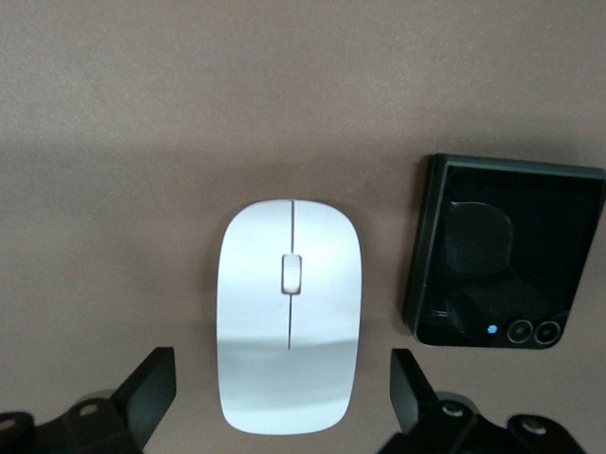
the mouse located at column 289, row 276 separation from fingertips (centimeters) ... 5.1
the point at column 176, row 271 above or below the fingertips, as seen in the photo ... above
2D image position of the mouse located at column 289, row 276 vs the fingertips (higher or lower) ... higher
